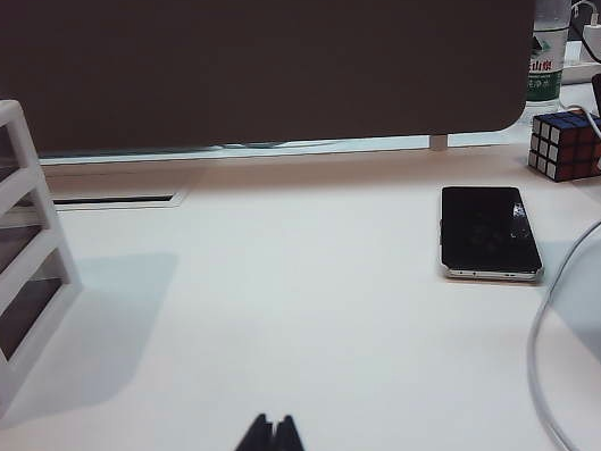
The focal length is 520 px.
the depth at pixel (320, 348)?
Looks like 34.1 centimetres.
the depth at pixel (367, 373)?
Looks like 31.5 centimetres.
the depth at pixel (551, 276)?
Looks like 38.6 centimetres.
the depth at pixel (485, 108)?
Looks like 61.6 centimetres.
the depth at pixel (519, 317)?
Looks like 34.8 centimetres.
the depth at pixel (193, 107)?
Looks like 66.0 centimetres.
